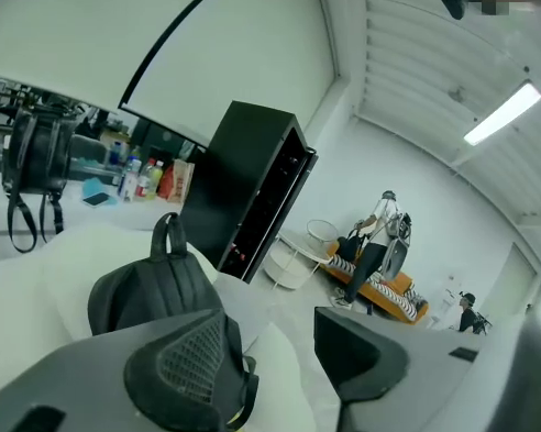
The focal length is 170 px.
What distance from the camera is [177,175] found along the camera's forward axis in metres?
0.897

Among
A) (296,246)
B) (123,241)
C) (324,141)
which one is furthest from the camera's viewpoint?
(324,141)

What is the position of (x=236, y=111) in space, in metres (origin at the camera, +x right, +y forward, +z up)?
(-0.156, 0.709, 0.494)

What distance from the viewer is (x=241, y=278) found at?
107.5 cm

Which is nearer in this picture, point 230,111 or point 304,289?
point 230,111

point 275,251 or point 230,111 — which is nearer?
point 230,111

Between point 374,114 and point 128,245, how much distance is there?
359.7cm

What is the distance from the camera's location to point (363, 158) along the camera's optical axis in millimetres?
2603

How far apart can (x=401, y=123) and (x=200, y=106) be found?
320.9 centimetres

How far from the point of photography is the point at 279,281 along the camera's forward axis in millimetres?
1396

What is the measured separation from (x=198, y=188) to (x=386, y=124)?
3.228 meters

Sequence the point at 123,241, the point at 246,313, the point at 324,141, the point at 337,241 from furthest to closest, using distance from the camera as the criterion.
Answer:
the point at 337,241, the point at 324,141, the point at 246,313, the point at 123,241

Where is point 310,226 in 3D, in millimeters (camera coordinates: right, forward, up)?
(677, 2738, -182)

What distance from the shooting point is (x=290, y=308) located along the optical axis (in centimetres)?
123.2

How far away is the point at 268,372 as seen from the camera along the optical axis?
0.391 metres

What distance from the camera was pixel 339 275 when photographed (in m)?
2.098

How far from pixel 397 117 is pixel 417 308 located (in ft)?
10.005

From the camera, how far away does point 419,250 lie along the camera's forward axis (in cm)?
218.6

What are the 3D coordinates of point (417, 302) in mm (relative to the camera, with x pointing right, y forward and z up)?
(2112, 1719, -1211)

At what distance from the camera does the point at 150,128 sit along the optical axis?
3.479ft

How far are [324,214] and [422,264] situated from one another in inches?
76.04

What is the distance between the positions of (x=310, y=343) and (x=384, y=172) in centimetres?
279.0
